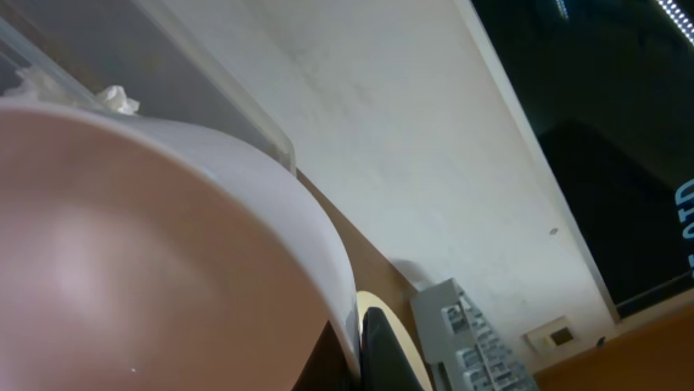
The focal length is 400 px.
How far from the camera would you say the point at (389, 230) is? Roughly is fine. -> 81 cm.
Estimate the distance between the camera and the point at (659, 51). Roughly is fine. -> 67 cm.
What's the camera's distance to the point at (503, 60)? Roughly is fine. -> 64 cm.
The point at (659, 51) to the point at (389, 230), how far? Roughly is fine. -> 59 cm.
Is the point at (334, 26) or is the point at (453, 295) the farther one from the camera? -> The point at (453, 295).
